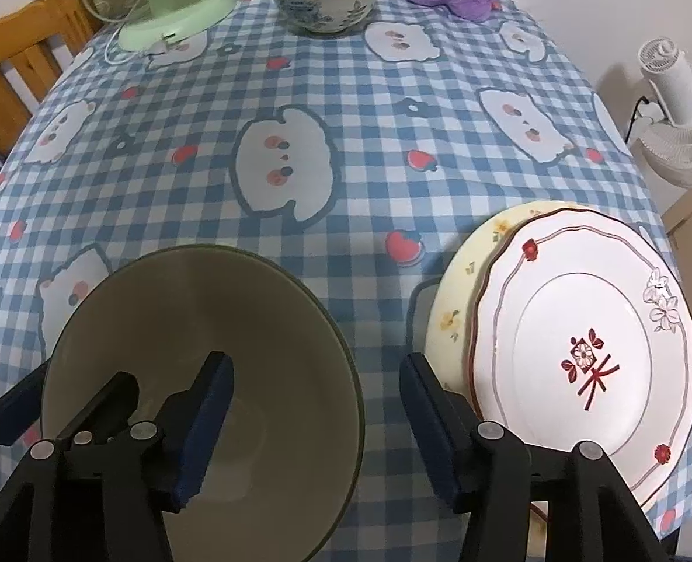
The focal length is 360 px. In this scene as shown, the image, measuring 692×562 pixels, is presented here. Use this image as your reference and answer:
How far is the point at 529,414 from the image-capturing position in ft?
0.53

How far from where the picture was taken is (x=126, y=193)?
0.783 ft

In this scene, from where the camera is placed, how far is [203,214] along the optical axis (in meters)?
0.23

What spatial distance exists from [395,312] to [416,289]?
0.02 m

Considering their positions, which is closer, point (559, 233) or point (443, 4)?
point (559, 233)

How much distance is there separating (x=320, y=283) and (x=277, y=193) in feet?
0.24

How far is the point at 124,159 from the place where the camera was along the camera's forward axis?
0.830ft

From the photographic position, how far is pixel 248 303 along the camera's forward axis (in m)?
0.13

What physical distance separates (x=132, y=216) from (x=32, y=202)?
0.13 meters

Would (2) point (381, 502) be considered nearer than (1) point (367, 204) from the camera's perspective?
Yes

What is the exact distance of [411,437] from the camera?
0.596 feet

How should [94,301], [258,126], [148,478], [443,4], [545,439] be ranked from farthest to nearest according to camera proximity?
[443,4] → [258,126] → [545,439] → [94,301] → [148,478]

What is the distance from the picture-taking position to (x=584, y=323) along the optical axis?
18.0cm

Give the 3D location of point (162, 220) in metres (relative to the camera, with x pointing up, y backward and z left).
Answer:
(0.042, -0.229, 0.130)

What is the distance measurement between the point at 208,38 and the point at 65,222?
0.27 metres

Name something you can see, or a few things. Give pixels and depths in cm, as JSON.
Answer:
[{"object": "large olive-grey bowl", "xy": [202, 312], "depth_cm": 13.5}, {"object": "yellow plate", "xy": [459, 277], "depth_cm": 17.4}, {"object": "white plate", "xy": [581, 335], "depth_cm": 17.8}]

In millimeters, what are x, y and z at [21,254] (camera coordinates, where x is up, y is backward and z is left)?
(20, -213, 275)

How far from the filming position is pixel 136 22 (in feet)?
1.09
